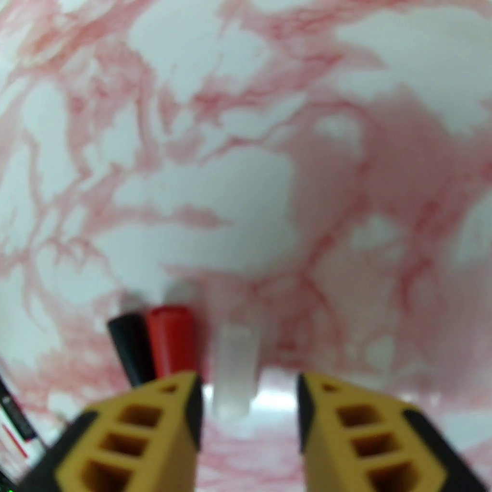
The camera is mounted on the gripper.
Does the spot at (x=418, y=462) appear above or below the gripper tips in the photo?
Below
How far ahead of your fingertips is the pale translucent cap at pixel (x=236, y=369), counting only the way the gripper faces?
0.019 m
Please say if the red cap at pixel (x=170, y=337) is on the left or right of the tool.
Left
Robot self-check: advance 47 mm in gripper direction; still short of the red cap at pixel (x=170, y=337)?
No
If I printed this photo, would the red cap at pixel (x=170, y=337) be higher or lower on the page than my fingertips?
Higher
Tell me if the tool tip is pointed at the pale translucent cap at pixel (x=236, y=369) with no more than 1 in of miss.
Yes
